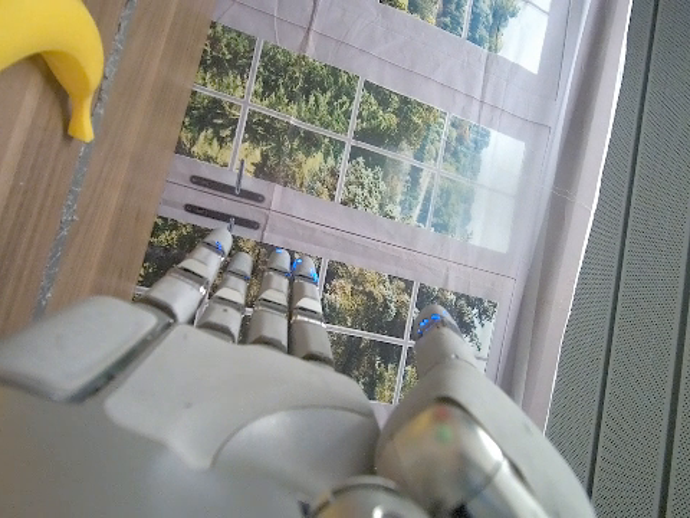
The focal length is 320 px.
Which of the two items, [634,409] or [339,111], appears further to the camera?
[634,409]

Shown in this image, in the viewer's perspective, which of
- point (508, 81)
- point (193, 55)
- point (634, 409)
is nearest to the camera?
point (193, 55)

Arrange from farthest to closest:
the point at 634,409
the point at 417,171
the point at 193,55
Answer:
the point at 634,409, the point at 417,171, the point at 193,55

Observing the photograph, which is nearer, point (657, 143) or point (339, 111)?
point (339, 111)

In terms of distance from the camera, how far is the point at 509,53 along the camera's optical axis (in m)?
0.746

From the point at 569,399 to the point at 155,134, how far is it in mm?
1616

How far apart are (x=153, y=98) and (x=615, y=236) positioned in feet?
5.333

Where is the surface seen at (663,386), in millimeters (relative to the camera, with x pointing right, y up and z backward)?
(1028, -385, -1127)

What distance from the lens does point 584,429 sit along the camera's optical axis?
1276 mm

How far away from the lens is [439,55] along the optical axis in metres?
0.693

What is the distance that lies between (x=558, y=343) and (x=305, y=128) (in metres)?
0.692

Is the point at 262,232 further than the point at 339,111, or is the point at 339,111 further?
the point at 339,111

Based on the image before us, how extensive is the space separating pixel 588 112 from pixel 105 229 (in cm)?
96.4

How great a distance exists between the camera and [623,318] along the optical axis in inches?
49.92

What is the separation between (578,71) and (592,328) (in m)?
0.951

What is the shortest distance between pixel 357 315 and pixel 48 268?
1.552ft

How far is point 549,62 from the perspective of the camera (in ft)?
2.550

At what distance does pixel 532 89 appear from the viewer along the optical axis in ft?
2.502

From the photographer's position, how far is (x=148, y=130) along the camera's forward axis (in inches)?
15.28

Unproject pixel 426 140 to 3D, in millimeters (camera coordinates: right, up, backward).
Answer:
(162, 222, -680)

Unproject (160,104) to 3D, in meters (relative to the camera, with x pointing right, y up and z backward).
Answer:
(-0.243, 0.187, -0.408)

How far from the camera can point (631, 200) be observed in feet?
4.437

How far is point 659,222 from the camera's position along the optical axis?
1.260 metres
